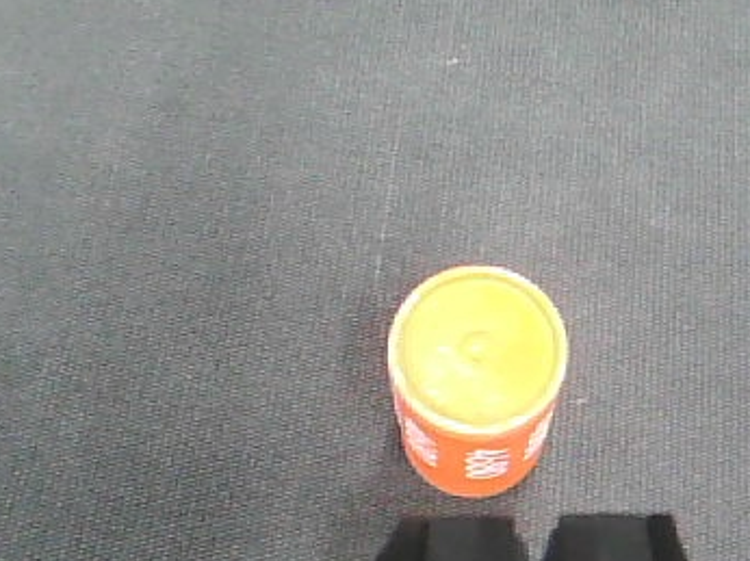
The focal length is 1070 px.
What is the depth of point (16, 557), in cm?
31.3
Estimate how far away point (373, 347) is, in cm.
34.5
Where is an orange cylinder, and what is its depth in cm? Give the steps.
Position in the image: (477, 341)
Endpoints: (391, 382), (560, 382)
Size in pixels = 560 − 391 = 169 px
Actual size ≈ 4.2 cm
Depth = focal length × actual size / size in pixels = 1070 × 4.2 / 169 = 26.6 cm
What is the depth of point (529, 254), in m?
0.36
